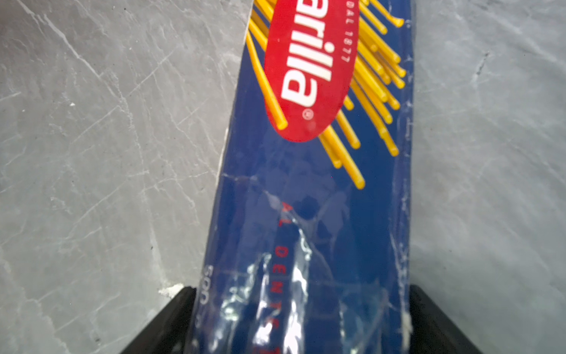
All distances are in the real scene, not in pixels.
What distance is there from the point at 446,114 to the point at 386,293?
84mm

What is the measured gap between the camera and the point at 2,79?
0.612ft

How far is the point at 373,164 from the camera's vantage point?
0.248ft

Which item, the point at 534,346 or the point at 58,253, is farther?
the point at 58,253

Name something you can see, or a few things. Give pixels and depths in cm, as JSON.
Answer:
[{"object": "box", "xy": [314, 129], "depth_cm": 7.7}]

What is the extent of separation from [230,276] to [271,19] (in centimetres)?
8.3

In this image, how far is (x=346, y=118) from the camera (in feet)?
0.256

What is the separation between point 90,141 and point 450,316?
0.636ft

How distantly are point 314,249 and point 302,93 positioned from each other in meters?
0.044

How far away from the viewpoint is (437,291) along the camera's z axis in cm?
9.7

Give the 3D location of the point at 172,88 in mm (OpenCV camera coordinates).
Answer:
(-63, -48, 150)

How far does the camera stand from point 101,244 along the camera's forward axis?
0.452ft

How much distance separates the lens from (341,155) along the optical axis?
0.247ft

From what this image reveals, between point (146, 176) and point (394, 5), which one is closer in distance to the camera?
point (394, 5)

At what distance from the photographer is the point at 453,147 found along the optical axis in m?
0.106

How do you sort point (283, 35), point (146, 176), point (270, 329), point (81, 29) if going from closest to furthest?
1. point (270, 329)
2. point (283, 35)
3. point (146, 176)
4. point (81, 29)

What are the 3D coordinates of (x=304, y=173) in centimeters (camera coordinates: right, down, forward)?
(0.6, -0.1, 7.5)

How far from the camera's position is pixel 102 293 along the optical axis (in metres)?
0.132
